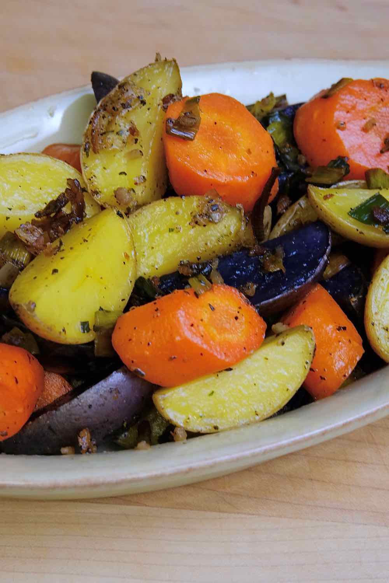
A ruler laid along the browned onion bit at pixel (261, 206) would read about 2.3 cm.
The real-world length of the roasted vegetable at pixel (257, 274) comes to approximately 5.7 cm.
For the carrot slice at pixel (188, 334), the width is 2.4 cm.
Measured end to end, the carrot slice at pixel (188, 334) is approximately 4.1 cm.
The Euclidean distance from the yellow potato wedge at pixel (242, 386) to the browned onion bit at pixel (261, 206) measures 5.9 cm.
Relative to the camera, the browned onion bit at pixel (261, 206) sits at a depth of 25.7 cm.
The yellow potato wedge at pixel (242, 386) is approximately 1.6 cm in width.
The object referred to as the yellow potato wedge at pixel (242, 386) is roughly 4.4 cm long.
